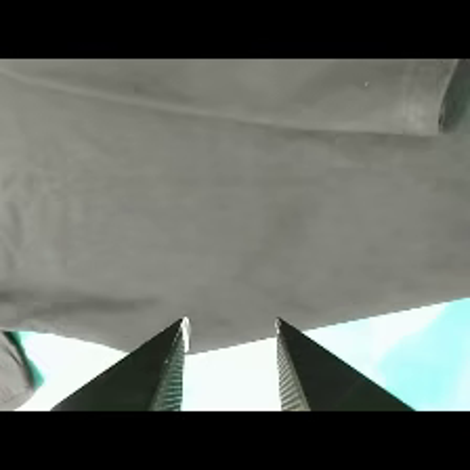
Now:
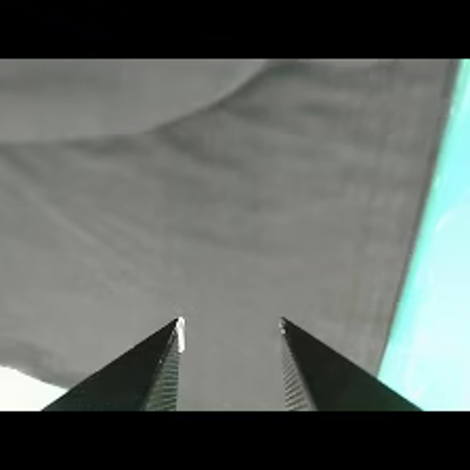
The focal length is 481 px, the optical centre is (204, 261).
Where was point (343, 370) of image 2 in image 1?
on the gripper
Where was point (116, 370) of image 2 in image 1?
on the gripper
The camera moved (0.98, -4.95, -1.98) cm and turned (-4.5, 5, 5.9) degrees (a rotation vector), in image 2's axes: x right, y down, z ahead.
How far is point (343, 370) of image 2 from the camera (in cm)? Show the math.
Match in image 1: it moves with the camera, so can't triangulate
Depth by eye ≈ 12.7 cm
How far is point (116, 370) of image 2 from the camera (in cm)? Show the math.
Match in image 1: it moves with the camera, so can't triangulate
Depth by eye ≈ 12.3 cm
